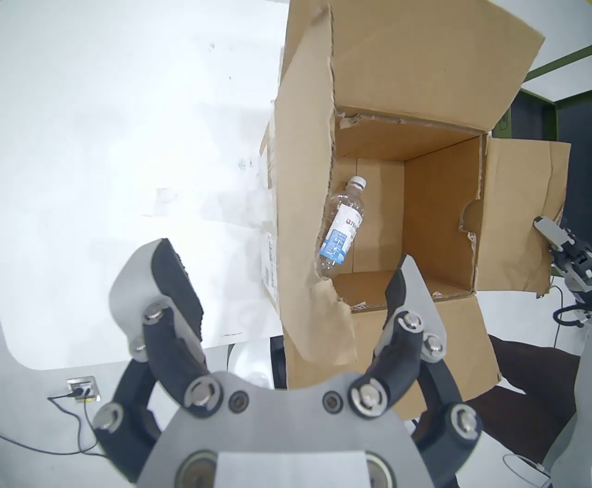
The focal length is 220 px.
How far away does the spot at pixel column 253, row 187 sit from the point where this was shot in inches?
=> ~15 inches.
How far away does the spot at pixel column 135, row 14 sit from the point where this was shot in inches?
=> ~12 inches.
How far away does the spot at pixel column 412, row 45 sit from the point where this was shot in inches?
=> ~8 inches.
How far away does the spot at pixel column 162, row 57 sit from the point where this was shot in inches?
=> ~13 inches.
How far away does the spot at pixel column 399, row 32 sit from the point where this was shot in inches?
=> ~7 inches.
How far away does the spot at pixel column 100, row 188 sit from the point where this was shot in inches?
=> ~13 inches.
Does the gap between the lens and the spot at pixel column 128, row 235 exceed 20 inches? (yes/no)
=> No.
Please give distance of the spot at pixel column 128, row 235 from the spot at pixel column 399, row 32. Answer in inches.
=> ~17 inches.
